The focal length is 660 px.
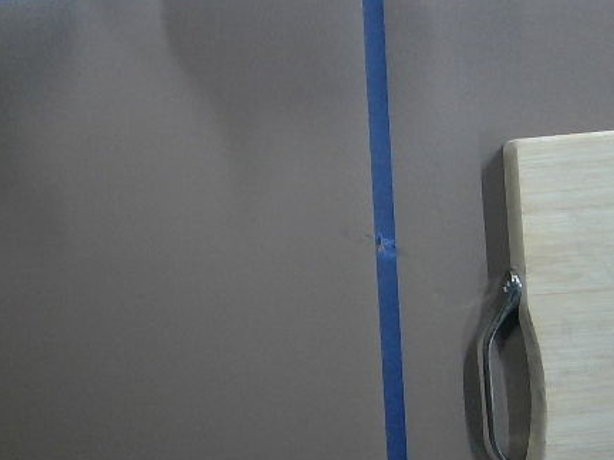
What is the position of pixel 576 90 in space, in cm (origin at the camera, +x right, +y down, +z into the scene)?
(13.0, -6.8, 32.0)

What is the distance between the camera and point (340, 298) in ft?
1.054

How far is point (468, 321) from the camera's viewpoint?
323 mm

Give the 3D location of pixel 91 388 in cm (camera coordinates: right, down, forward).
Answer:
(-10.4, 7.7, 31.9)

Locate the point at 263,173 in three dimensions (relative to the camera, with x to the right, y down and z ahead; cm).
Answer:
(-2.1, -2.7, 31.8)

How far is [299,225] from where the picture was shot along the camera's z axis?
0.319 m

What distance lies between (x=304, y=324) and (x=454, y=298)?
2.89 inches

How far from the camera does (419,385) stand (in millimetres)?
324

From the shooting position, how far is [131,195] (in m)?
0.316

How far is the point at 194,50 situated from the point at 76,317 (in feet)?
0.461

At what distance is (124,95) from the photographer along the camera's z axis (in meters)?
0.314

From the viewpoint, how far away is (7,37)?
12.23 inches

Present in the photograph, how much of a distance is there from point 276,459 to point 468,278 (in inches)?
5.04

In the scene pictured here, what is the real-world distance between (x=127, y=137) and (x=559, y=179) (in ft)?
0.670

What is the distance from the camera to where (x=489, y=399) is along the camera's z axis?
12.79 inches

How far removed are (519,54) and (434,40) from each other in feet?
0.137

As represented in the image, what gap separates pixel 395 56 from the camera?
317mm

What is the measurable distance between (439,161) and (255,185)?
0.295 feet
